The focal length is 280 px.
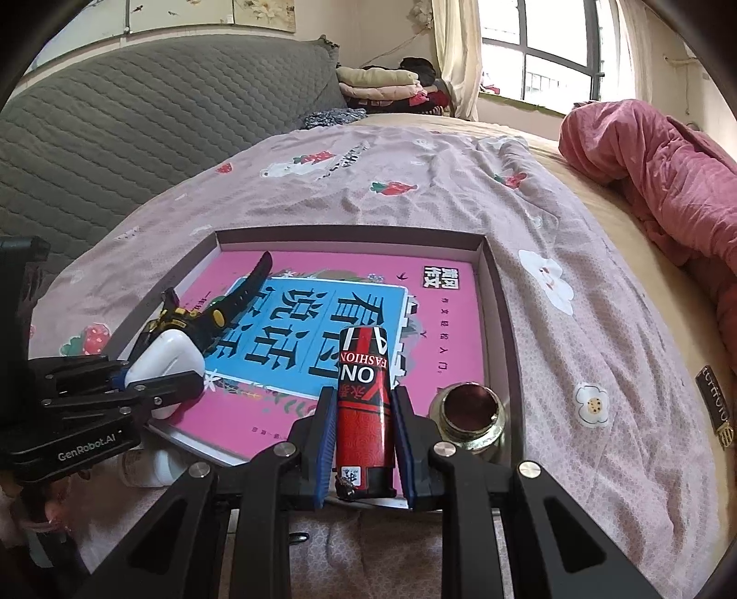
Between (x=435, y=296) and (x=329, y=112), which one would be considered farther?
(x=329, y=112)

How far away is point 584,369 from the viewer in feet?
0.528

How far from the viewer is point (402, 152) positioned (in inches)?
21.33

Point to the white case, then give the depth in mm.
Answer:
(169, 355), 148 mm

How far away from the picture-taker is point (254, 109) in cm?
79.8

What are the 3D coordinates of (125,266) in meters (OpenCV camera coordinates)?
(-0.368, -0.086, 0.309)

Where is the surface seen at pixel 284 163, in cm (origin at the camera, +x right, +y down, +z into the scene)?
(-18.7, -36.8, 56.0)

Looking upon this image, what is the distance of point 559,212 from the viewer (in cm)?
31.4

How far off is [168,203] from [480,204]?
0.622 metres

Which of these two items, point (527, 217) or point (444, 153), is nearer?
point (527, 217)

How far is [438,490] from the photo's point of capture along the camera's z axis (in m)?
0.066

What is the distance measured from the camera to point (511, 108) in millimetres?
1762

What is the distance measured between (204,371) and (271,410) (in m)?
0.068

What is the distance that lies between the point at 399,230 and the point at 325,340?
0.427 ft

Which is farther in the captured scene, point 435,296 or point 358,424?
point 435,296

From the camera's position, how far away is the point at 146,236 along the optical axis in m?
0.371

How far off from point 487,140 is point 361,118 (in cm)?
88.9

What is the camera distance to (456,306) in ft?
0.696
